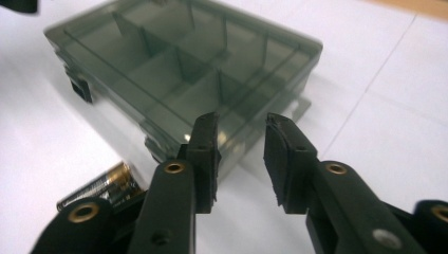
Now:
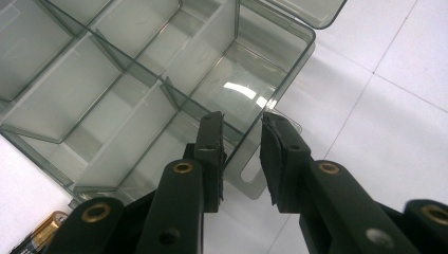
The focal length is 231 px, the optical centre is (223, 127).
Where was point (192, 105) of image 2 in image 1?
[233, 87]
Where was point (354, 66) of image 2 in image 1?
[347, 86]
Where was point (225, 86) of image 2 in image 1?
hidden
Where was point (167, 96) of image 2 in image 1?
[216, 86]
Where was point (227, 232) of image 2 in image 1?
[252, 188]
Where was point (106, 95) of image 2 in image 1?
[168, 95]
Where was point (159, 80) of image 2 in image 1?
[214, 70]
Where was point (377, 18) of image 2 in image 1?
[362, 60]
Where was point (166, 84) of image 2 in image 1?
[218, 73]
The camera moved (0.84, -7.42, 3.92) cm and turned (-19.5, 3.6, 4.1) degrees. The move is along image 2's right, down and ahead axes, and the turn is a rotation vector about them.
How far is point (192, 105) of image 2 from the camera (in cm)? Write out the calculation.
Same point in image 1: (233, 87)
Lens distortion: small
Corrected for the turn = (233, 87) rotated by (19.5, -3.6, -4.1) degrees = (212, -3)
Disparity in y = -3 - 105 = -108 px
Pixels from centre = -3 - 127 = -130 px
Depth = (focal length * move down - pixels from centre * move ahead) / disparity = (231 * (-7.42) - (-130) * 3.92) / (-108) = (-1714.02 - (-509.6)) / (-108) = -1204.42 / (-108) = 11.2 cm
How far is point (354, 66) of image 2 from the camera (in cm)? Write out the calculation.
Same point in image 1: (347, 86)
Lens distortion: small
Corrected for the turn = (347, 86) rotated by (19.5, -3.6, -4.1) degrees = (338, -11)
Disparity in y = -11 - 66 = -77 px
Pixels from centre = -11 - 127 = -138 px
Depth = (focal length * move down - pixels from centre * move ahead) / disparity = (231 * (-7.42) - (-138) * 3.92) / (-77) = (-1714.02 - (-540.96)) / (-77) = -1173.06 / (-77) = 15.2 cm
